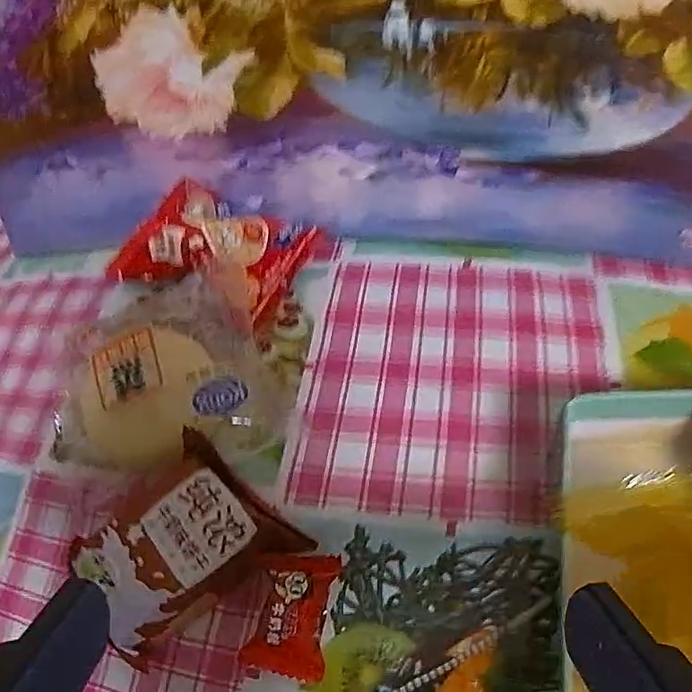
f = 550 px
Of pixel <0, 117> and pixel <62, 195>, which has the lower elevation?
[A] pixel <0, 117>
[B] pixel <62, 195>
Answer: B
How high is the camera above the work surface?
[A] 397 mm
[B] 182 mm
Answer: B
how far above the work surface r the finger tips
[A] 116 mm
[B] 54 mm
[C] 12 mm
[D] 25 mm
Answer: B
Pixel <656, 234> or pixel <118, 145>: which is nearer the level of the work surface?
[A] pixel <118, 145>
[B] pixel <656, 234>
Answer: B
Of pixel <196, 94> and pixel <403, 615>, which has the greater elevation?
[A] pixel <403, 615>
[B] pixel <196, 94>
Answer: B
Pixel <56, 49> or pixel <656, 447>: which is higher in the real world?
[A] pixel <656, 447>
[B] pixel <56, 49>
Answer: B
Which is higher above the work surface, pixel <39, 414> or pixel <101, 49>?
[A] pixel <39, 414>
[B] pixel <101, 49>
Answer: B
